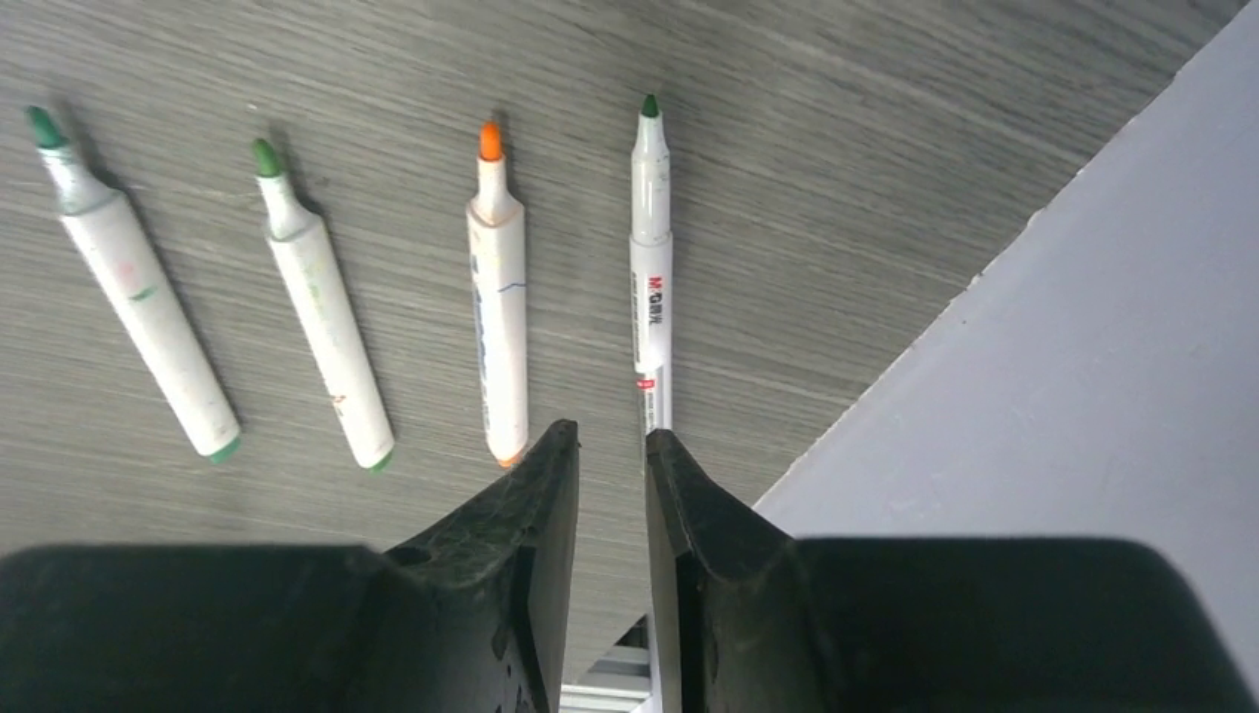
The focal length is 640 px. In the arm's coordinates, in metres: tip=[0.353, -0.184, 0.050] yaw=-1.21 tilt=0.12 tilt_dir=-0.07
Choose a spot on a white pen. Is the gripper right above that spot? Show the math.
White pen: at (98, 216)
Spot straight below the gripper: (603, 330)
Offset right in the image ~ -0.108 m
Offset up in the image ~ 0.044 m
Image right, in the arm's axes = (cos(yaw), sin(yaw)) = (cos(-1.21), sin(-1.21)) = (0.353, -0.936)
Image up, in the arm's axes = (-sin(yaw), cos(yaw)) = (0.936, 0.353)
Move = offset right * image right + offset up * image up = -0.108 * (0.353, -0.936) + 0.044 * (0.936, 0.353) = (0.003, 0.117) m
New position = tip + move = (0.353, -0.184) + (0.003, 0.117) = (0.356, -0.067) m
Distance to move = sqrt(0.003**2 + 0.117**2) = 0.117 m
Lined up (within 0.02 m)? 0.117 >= 0.02, so no
